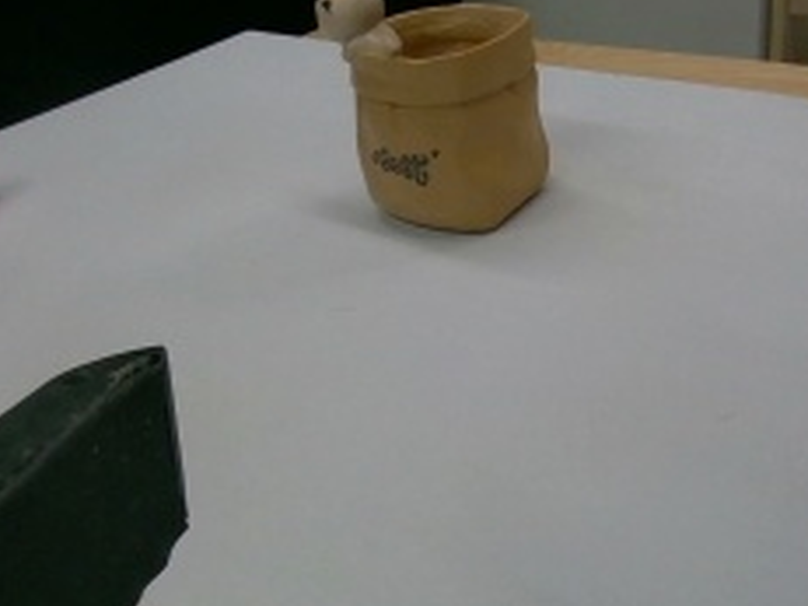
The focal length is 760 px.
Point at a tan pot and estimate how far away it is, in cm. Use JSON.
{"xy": [452, 148], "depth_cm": 30.2}
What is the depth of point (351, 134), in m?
0.444
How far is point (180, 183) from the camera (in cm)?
42.8
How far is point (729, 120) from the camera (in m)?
0.378
